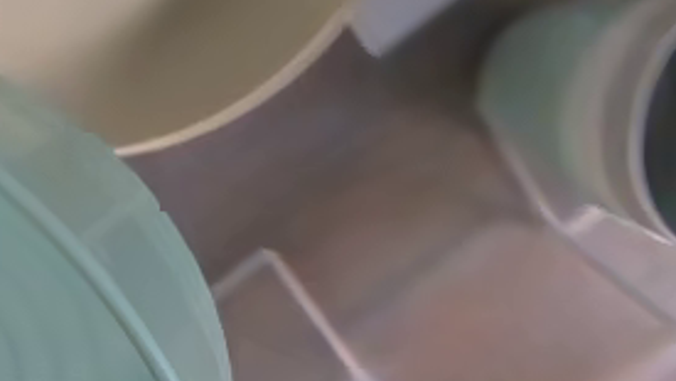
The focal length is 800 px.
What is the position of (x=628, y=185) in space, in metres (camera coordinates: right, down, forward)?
(0.074, -0.001, 0.217)

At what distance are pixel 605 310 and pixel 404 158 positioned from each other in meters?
0.12

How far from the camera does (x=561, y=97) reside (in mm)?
243

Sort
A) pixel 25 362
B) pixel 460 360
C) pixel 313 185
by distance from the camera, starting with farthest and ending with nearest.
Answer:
1. pixel 460 360
2. pixel 313 185
3. pixel 25 362

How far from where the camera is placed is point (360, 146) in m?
0.32

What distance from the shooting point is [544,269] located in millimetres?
358

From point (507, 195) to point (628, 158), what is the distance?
13.3cm

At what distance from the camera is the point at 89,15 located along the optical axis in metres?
0.26

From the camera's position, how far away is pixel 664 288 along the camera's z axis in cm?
37.5

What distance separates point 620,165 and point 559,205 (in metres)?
0.14

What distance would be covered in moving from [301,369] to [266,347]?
0.02 metres

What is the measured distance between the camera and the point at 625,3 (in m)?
0.24

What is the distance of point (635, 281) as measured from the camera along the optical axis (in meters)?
0.37

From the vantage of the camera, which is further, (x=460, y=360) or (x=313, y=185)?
(x=460, y=360)

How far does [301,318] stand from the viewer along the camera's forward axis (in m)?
0.34

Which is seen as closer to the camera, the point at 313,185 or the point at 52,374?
the point at 52,374

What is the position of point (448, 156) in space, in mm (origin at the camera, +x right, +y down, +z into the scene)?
(44, -14, 335)

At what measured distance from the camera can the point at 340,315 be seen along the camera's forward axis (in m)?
0.34

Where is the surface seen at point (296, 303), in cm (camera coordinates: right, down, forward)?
(-1.8, 4.7, 33.4)

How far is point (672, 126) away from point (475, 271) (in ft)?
0.32

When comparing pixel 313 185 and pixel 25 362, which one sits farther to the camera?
pixel 313 185

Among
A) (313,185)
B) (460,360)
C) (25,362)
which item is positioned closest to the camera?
(25,362)

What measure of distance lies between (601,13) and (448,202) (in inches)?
4.48
